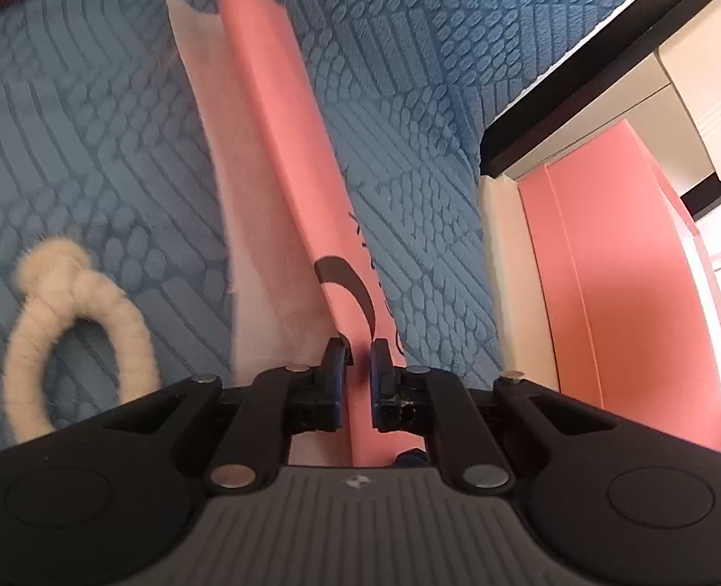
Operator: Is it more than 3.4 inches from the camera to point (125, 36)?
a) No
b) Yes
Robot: b
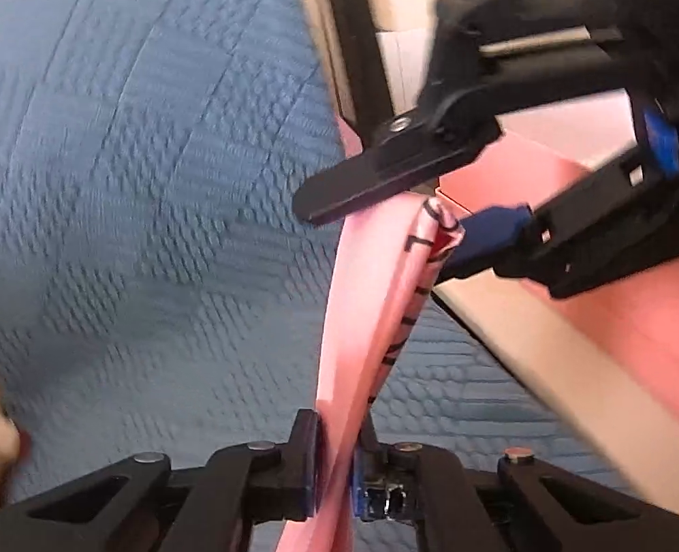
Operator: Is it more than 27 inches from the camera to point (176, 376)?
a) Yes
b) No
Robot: b
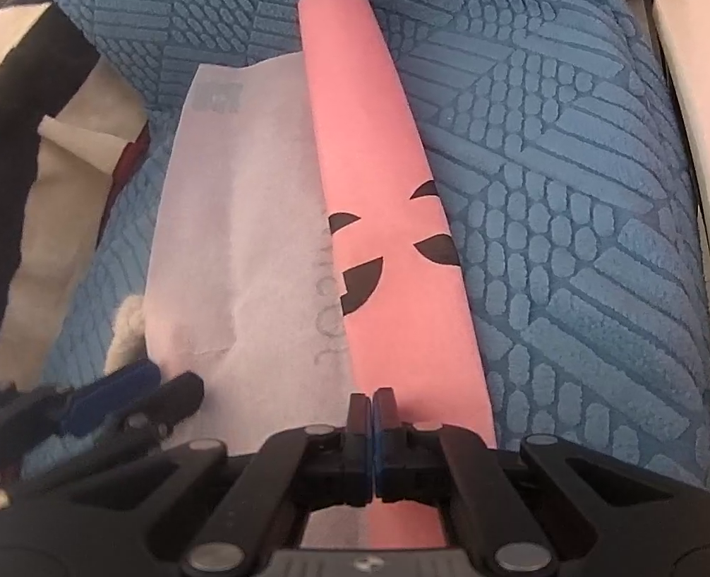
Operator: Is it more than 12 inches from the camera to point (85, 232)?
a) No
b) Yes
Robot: b
